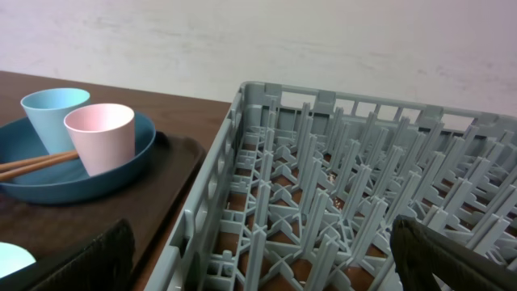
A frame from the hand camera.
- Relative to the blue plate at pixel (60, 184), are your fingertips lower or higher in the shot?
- Lower
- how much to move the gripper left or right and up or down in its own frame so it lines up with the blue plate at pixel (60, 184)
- Left 20.3 cm / down 7.7 cm
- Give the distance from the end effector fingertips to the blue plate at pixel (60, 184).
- Approx. 26.5 cm
